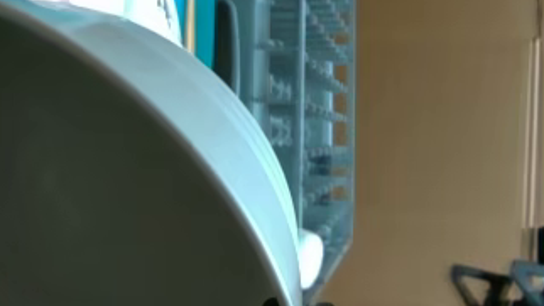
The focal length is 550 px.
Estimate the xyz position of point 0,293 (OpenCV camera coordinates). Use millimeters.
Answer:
(-72, 37, 151)

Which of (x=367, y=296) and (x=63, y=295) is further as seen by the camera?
(x=367, y=296)

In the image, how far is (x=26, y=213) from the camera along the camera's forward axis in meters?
0.147

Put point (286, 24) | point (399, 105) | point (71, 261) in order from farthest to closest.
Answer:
1. point (399, 105)
2. point (286, 24)
3. point (71, 261)

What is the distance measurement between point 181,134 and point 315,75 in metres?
0.728

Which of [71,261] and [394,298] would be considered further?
[394,298]

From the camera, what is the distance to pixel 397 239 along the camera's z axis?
1.137 m

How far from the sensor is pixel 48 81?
5.04 inches

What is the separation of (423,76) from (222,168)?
1082 millimetres

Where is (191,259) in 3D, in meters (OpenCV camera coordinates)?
(-0.020, 0.027, 0.143)

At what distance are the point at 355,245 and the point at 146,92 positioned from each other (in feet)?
3.652

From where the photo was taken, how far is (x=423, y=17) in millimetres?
1092

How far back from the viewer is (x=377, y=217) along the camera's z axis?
1144mm

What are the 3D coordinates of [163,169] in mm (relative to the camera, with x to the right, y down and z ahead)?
(-27, 4, 137)

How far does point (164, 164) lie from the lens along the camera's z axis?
13.6cm

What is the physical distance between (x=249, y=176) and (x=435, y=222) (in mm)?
1092

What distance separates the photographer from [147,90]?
0.080 metres

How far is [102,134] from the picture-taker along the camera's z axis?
0.137 metres

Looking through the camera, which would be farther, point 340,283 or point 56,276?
point 340,283

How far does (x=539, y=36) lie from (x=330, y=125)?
1.624 ft

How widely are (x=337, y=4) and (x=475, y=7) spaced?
0.360 metres

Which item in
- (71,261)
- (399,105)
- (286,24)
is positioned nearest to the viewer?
(71,261)

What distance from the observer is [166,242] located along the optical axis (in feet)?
0.473
